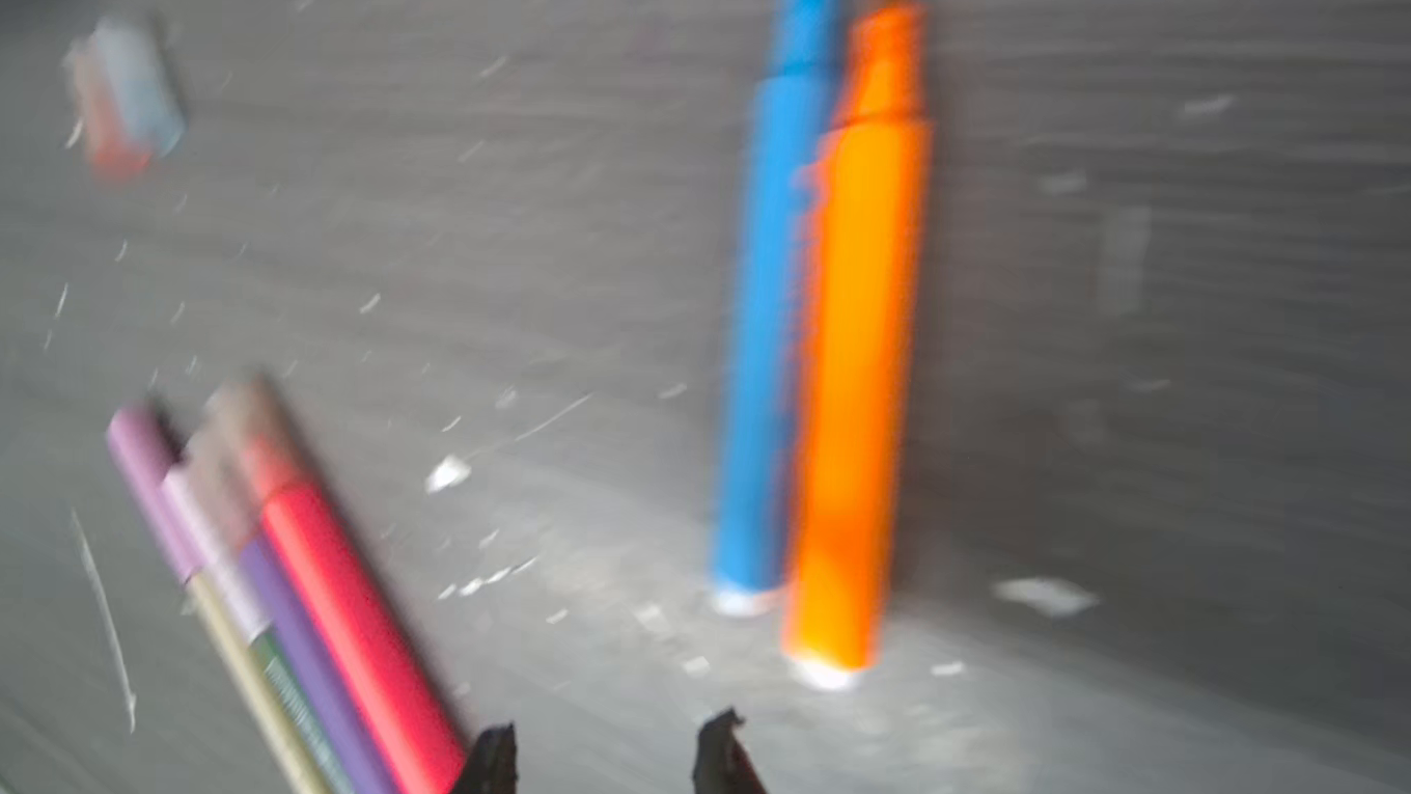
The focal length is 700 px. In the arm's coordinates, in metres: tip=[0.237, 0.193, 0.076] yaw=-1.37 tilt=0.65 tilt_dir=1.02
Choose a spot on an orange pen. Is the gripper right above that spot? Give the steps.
Orange pen: pixel (878, 156)
Going straight down, the gripper lands at: (732, 616)
Error right in the picture ≈ 0.027 m
Error up in the picture ≈ 0.084 m
Picture right, in the arm's axes = (cos(yaw), sin(yaw)) = (cos(-1.37), sin(-1.37)) = (0.199, -0.980)
Picture up, in the arm's axes = (-sin(yaw), cos(yaw)) = (0.980, 0.199)
Move = error right · picture right + error up · picture up = 0.027 · (0.199, -0.980) + 0.084 · (0.980, 0.199) = (0.088, -0.010) m
Target = tip + move = (0.237, 0.193) + (0.088, -0.010) = (0.325, 0.183) m
Distance to move = √(0.088² + (-0.010)²) = 0.089 m
Lined up (within 0.02 m)? 0.089 ≥ 0.02, so no
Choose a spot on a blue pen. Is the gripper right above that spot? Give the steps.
Blue pen: pixel (795, 100)
Going straight down, the gripper lands at: (732, 616)
Error right in the picture ≈ 0.012 m
Error up in the picture ≈ 0.095 m
Picture right, in the arm's axes = (cos(yaw), sin(yaw)) = (cos(-1.37), sin(-1.37)) = (0.199, -0.980)
Picture up, in the arm's axes = (-sin(yaw), cos(yaw)) = (0.980, 0.199)
Move = error right · picture right + error up · picture up = 0.012 · (0.199, -0.980) + 0.095 · (0.980, 0.199) = (0.095, 0.007) m
Target = tip + move = (0.237, 0.193) + (0.095, 0.007) = (0.332, 0.200) m
Distance to move = √(0.095² + 0.007²) = 0.095 m
Lined up (within 0.02 m)? 0.095 ≥ 0.02, so no
